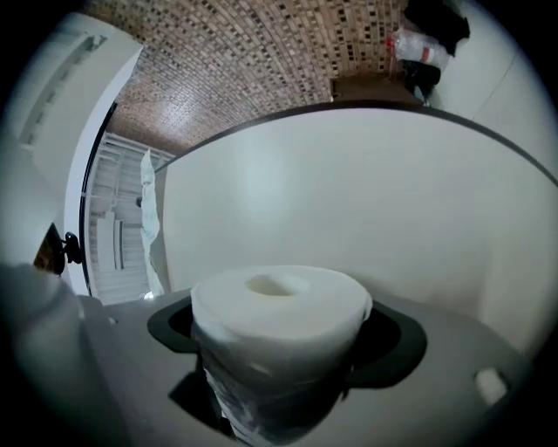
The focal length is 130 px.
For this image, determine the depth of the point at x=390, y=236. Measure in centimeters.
Approximately 9.5 centimeters.
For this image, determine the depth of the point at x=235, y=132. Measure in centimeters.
Approximately 16.8 centimeters.
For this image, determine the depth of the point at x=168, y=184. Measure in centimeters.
Approximately 29.1 centimeters.
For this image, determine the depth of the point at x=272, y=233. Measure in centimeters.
Approximately 14.7 centimeters.
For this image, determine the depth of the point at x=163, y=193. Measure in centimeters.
Approximately 31.2 centimeters.
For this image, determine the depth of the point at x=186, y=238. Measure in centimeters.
Approximately 24.3 centimeters.
